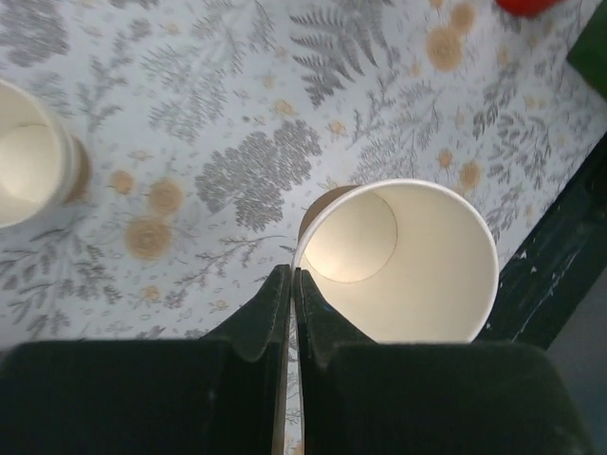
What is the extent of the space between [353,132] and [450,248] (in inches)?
9.30

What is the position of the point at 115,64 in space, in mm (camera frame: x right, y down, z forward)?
(-158, -145, 322)

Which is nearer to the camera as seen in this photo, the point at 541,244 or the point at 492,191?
the point at 492,191

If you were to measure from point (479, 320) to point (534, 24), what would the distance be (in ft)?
1.437

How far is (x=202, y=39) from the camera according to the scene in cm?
33.8

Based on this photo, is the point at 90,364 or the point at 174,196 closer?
the point at 90,364

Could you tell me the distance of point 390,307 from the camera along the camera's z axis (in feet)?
0.656

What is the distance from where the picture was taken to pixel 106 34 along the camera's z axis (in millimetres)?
318

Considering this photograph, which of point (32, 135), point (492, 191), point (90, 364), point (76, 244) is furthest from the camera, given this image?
point (492, 191)

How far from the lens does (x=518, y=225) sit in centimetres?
45.0

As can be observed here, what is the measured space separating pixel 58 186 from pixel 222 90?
18.0 centimetres

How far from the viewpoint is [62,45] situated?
0.310m

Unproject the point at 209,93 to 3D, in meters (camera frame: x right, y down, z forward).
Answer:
(-0.081, -0.128, 0.344)

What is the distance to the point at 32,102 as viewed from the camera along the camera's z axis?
8.37 inches

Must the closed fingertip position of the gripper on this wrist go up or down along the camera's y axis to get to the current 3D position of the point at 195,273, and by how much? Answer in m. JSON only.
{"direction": "down", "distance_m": 0.023}

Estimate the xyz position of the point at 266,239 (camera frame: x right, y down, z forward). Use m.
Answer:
(-0.029, 0.008, 0.372)

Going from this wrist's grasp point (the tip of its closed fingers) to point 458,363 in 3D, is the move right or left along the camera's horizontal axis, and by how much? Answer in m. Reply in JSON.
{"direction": "right", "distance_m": 0.016}

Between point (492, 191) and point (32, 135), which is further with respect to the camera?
point (492, 191)

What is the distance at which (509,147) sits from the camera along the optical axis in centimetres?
43.7

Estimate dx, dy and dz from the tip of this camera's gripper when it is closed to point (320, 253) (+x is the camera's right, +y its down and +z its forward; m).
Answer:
(0.017, -0.004, 0.088)

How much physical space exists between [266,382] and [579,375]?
0.628 meters

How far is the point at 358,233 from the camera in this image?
232mm

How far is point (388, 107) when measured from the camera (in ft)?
1.285

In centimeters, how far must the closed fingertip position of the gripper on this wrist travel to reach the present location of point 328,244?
9.0

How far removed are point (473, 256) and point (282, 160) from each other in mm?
239

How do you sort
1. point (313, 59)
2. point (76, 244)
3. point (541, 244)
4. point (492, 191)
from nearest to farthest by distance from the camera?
point (76, 244) → point (313, 59) → point (492, 191) → point (541, 244)

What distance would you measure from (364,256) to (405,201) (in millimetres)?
52
